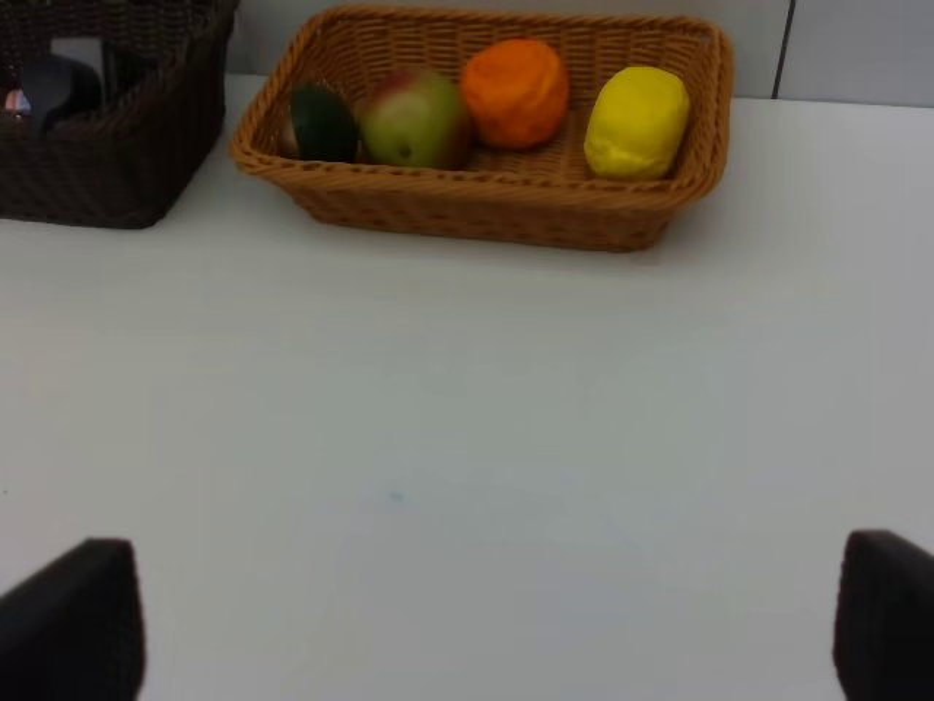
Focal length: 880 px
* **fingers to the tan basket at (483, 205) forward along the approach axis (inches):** 16.4
